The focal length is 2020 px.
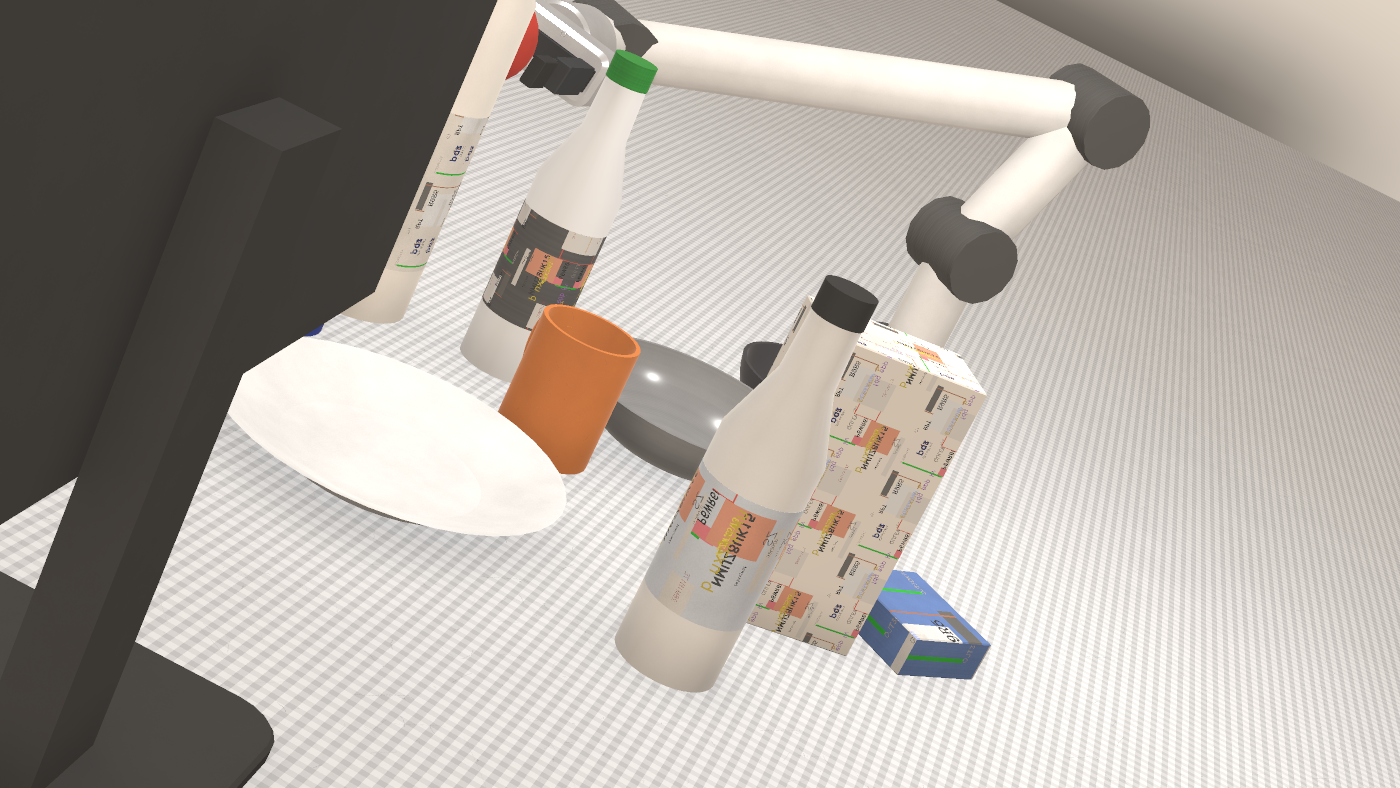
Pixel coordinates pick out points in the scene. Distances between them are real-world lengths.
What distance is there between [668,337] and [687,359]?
6.50 inches

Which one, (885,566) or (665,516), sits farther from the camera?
(665,516)

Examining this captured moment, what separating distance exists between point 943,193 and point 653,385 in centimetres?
131.4

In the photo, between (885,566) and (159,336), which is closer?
(159,336)

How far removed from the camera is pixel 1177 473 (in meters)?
1.915

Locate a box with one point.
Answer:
(921, 631)

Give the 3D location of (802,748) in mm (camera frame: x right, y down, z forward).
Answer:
(55, 189, 1074)

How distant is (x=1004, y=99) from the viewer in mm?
1700

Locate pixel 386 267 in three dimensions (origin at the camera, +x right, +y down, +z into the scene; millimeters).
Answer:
(-208, -84, 1337)

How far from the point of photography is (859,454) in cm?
115.1

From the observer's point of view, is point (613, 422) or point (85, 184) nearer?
point (85, 184)

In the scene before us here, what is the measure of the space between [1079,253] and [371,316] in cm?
155.0

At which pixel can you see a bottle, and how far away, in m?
[743,503], 1.034 m

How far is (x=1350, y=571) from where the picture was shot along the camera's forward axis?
6.141ft

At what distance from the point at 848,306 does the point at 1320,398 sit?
5.535 feet

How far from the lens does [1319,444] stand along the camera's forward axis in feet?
7.550

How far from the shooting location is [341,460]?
1133 millimetres

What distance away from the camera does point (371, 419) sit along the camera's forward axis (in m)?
1.202

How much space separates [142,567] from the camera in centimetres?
73.6
